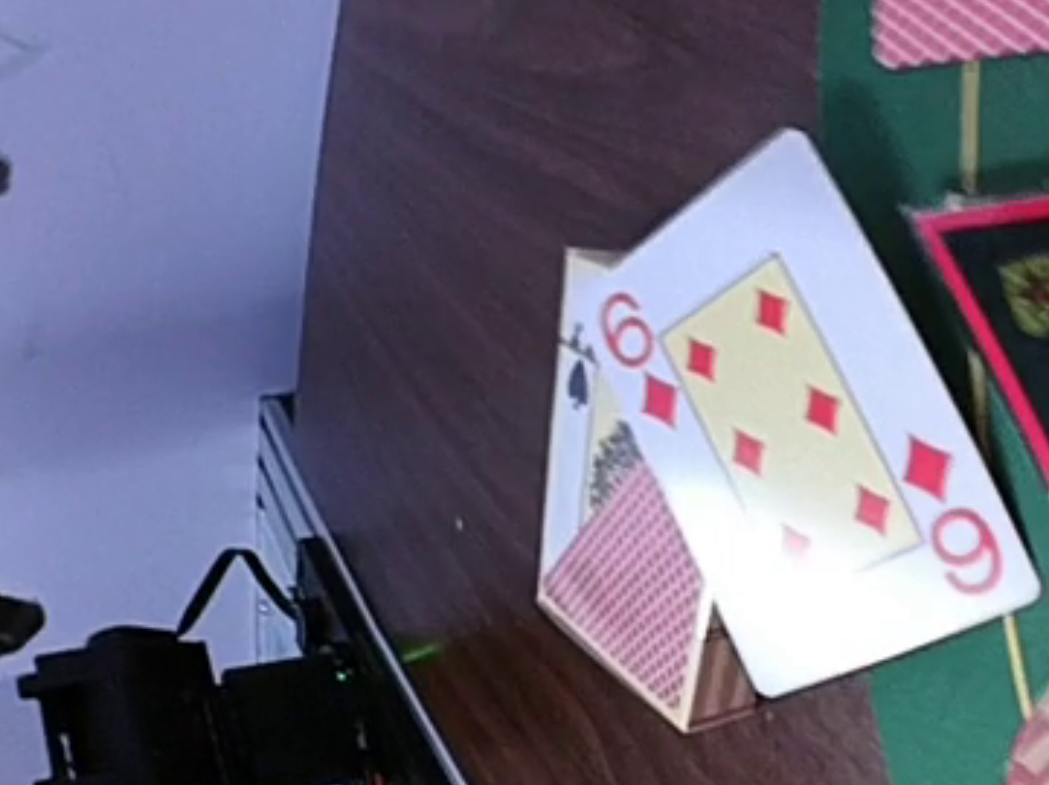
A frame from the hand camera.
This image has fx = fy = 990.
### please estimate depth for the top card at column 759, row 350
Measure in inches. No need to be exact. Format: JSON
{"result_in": 7}

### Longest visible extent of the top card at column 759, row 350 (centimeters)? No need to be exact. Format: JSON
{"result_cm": 9}

